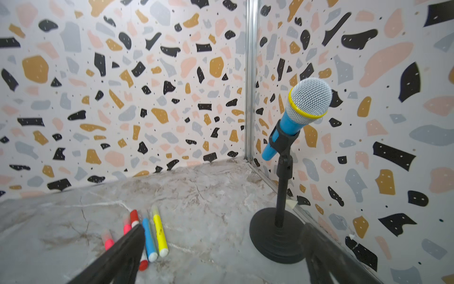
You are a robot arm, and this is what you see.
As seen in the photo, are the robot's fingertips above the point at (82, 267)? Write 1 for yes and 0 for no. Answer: 1
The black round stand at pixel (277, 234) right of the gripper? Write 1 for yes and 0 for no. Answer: 1
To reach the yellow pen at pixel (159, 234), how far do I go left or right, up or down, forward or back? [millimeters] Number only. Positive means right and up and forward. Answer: (-130, -208, 143)
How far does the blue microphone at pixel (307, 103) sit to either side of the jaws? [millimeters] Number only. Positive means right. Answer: 98
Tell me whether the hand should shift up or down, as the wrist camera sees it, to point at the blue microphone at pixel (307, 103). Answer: up
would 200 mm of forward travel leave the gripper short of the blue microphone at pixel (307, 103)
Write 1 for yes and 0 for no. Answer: 0
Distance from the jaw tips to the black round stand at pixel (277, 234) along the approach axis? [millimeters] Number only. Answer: 136
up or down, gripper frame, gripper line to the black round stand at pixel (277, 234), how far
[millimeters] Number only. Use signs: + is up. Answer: -196
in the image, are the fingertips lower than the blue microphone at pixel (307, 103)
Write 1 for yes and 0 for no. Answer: 1
